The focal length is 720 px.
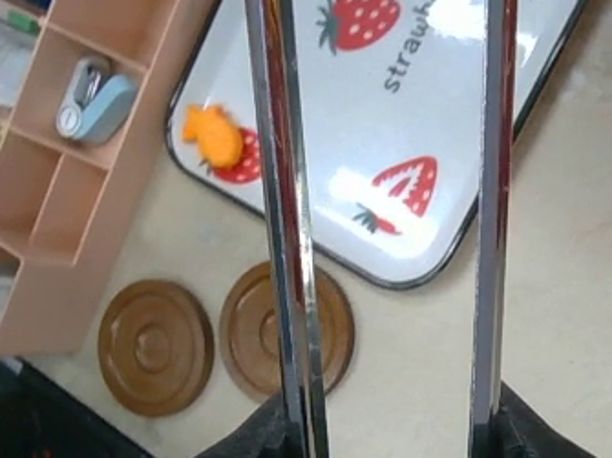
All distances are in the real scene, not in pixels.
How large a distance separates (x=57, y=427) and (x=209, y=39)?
346mm

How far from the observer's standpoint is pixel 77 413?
2.037 feet

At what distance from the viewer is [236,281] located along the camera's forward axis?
0.557m

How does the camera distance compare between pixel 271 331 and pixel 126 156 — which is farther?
pixel 126 156

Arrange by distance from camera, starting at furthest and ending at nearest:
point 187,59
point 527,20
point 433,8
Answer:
point 187,59 → point 433,8 → point 527,20

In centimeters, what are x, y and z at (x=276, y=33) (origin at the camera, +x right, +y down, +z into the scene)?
(-0.4, -2.7, 10.4)

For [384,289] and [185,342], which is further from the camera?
[185,342]

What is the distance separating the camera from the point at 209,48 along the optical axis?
0.588 meters

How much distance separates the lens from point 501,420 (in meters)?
0.108

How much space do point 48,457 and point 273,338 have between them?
246 millimetres

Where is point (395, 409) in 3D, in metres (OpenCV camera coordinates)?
(0.062, 0.125, 0.485)

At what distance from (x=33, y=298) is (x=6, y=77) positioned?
0.685 ft

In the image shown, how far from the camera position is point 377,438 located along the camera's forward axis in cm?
48.9

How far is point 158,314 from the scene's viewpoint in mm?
584

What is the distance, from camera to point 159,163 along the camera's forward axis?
611 millimetres

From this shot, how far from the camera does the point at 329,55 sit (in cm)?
54.2

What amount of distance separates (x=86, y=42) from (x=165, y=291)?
0.190 meters

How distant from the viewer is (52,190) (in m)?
0.580

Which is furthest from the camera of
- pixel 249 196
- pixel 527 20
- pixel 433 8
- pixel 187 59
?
pixel 187 59

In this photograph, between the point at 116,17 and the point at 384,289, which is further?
the point at 116,17

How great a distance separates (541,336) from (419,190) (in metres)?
0.129

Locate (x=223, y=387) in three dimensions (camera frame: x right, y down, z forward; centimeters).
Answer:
(-6.3, 12.3, 55.7)

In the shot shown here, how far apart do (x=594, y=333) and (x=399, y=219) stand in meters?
0.152
